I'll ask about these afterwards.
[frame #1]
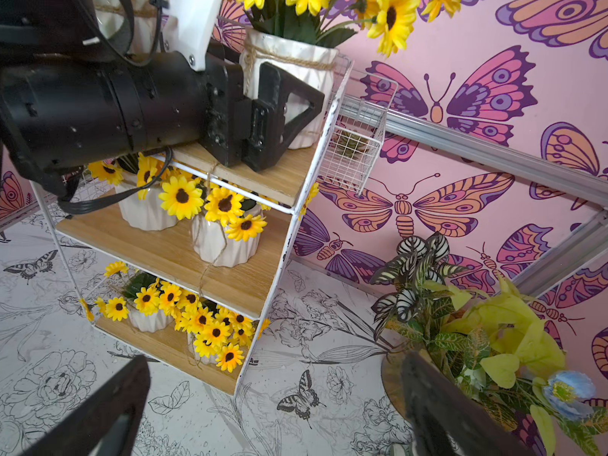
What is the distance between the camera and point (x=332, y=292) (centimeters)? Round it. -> Roughly 68cm.
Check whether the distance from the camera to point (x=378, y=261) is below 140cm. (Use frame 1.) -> Yes
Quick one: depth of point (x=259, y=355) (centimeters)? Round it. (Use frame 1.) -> I'd estimate 51cm.
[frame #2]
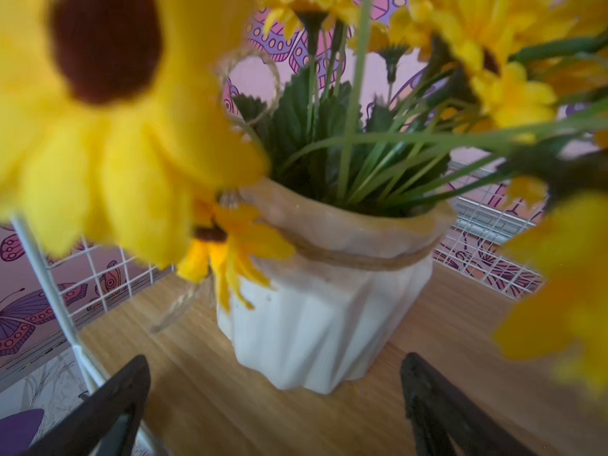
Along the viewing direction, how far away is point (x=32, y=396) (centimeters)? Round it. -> 39cm from the camera.
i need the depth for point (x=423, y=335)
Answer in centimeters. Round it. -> Its depth is about 15cm.
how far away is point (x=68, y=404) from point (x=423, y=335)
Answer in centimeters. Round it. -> roughly 57cm
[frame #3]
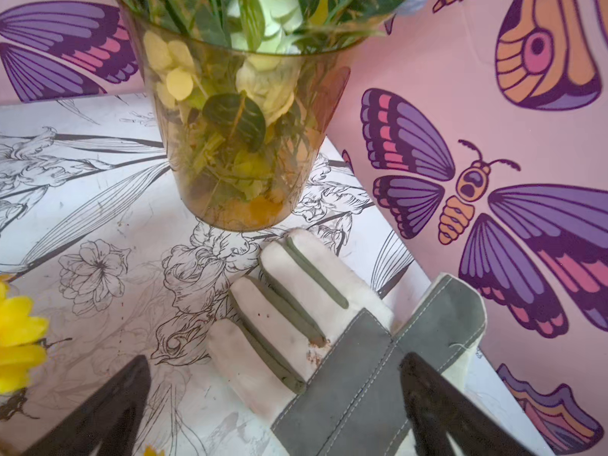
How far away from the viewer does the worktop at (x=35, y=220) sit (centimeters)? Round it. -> Roughly 21cm.
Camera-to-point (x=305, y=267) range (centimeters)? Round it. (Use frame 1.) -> Approximately 71cm.
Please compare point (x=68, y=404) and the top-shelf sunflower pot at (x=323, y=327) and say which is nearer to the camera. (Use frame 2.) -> The top-shelf sunflower pot at (x=323, y=327).
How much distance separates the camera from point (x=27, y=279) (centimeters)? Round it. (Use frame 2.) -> Roughly 43cm from the viewpoint.
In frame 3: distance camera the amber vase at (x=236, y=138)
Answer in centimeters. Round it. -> Estimated at 17cm.
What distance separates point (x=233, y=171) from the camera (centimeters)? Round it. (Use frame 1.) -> The depth is 20cm.
